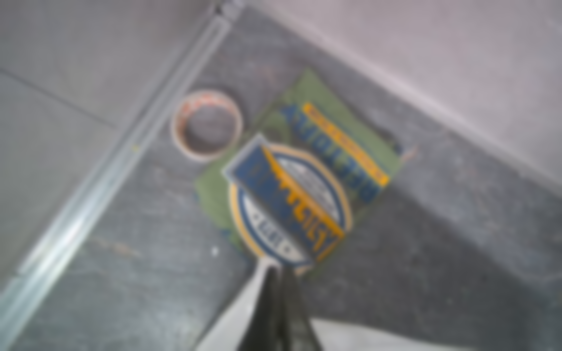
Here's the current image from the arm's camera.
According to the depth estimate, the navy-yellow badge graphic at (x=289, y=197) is 24.3 cm from the camera.
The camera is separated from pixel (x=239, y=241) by 22.8 cm.
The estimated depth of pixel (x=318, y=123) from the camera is 25.7 cm.
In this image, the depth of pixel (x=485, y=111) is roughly 30.6 cm.
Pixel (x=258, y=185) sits 23.6 cm from the camera.
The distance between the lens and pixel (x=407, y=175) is 30.0 cm.
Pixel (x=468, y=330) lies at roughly 27.4 cm from the camera.
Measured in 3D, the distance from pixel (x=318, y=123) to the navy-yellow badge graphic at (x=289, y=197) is 9.8 cm.
